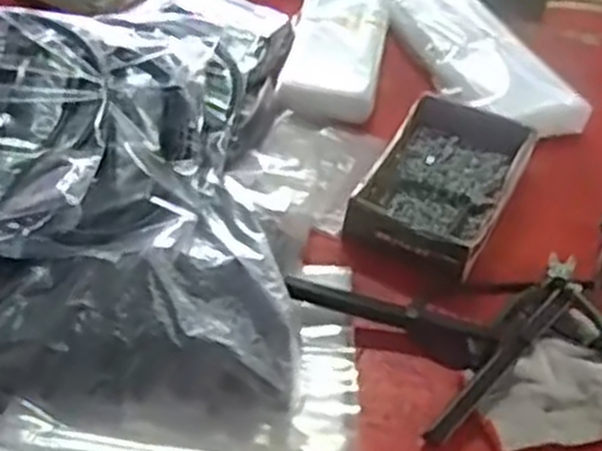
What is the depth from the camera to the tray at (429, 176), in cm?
84.4
